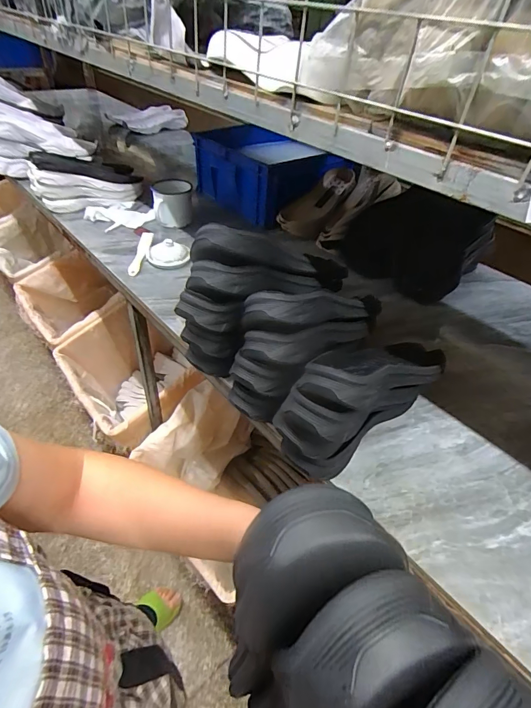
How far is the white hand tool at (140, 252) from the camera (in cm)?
94.0
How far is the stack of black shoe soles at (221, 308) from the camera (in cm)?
61.5
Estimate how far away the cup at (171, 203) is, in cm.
105.2
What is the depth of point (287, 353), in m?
0.537
